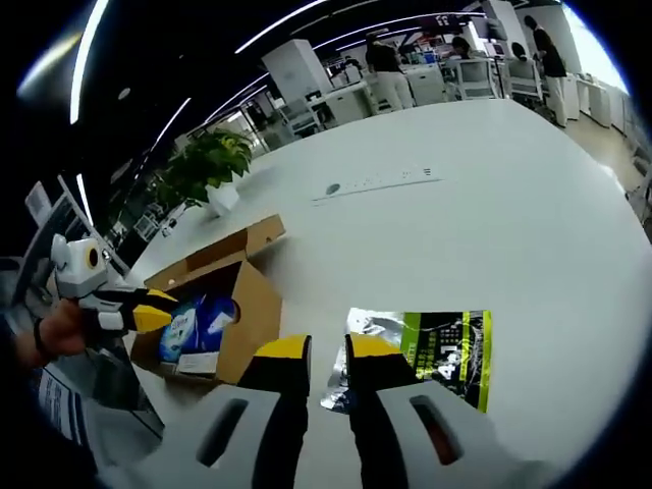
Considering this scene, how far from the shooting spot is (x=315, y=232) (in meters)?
0.387

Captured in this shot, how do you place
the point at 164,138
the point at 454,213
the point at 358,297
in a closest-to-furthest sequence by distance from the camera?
the point at 358,297
the point at 454,213
the point at 164,138

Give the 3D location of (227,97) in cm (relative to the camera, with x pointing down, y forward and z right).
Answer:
(-409.1, 462.8, -282.3)

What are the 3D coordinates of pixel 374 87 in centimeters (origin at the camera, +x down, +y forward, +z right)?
(-193.9, 215.4, 59.8)

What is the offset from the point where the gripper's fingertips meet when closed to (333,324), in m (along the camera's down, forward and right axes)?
(0.045, 0.116, -0.003)

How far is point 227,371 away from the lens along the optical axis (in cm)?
15.9

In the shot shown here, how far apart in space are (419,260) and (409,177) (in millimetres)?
202

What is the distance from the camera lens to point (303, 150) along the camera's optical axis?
833mm

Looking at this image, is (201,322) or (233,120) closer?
(201,322)

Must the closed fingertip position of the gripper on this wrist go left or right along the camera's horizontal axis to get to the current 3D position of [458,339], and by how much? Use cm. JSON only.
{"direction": "right", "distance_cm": 11.7}

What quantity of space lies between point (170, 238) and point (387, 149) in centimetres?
110.2

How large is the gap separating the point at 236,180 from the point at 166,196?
0.454 m

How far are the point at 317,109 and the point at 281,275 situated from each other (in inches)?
130.87

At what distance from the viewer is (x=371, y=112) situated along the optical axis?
9.196 feet

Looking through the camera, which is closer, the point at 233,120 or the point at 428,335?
the point at 428,335

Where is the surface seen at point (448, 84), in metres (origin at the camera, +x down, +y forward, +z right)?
(-1.910, 1.770, 1.481)

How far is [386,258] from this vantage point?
0.279 meters

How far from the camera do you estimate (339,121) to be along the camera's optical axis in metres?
2.755

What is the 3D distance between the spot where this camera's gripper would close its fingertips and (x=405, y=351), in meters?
0.103

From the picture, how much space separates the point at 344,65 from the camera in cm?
387.6

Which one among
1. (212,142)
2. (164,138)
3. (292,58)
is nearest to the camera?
(212,142)

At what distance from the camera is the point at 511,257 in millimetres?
188

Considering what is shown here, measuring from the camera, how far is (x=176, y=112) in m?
3.771

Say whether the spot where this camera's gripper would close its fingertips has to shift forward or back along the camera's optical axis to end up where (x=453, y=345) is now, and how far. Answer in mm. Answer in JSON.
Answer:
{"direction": "forward", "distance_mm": 34}

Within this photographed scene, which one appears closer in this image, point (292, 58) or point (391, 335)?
point (391, 335)

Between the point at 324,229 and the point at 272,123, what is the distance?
5.544m

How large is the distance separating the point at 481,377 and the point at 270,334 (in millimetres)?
242
